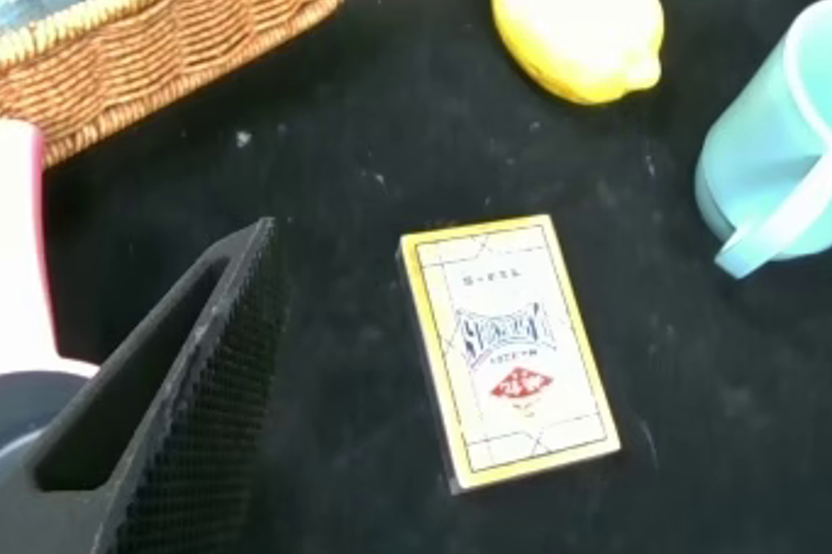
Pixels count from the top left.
[INFO] width of the box in scene (centimetres): 6
[INFO] the box camera distance (centimetres): 29
[INFO] the box max extent (centimetres): 10
